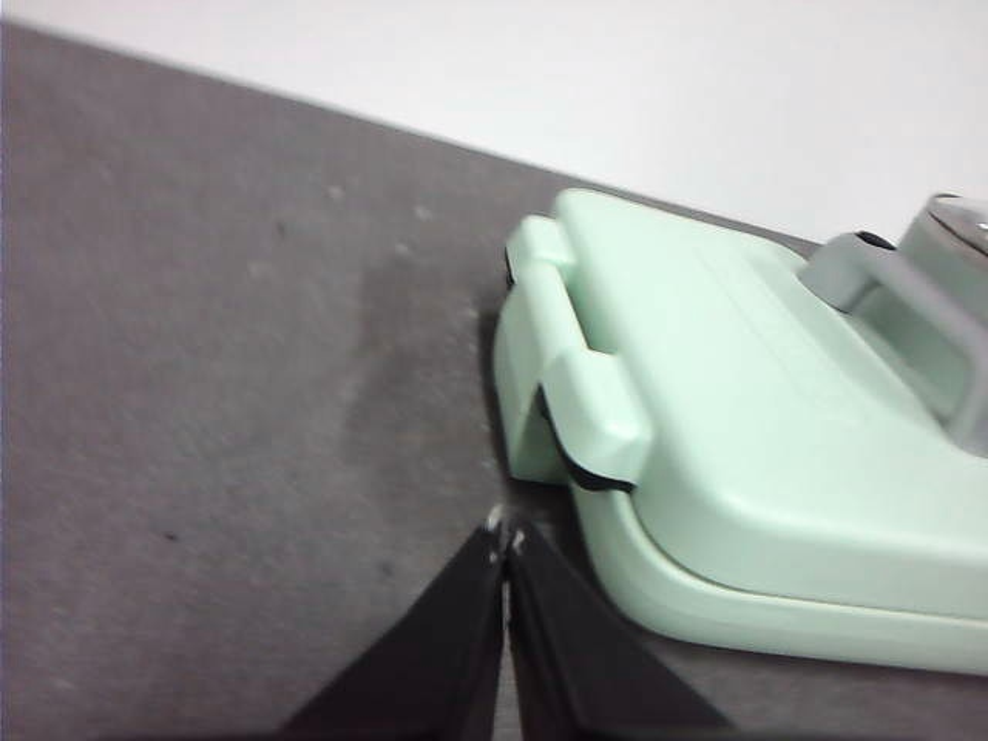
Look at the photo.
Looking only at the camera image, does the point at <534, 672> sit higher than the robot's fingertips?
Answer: no
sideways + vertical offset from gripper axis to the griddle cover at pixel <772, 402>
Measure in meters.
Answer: 0.098 to the right; 0.031 down
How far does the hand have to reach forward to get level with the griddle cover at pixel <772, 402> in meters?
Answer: 0.135
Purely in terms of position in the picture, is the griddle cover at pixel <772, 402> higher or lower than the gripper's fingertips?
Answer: higher
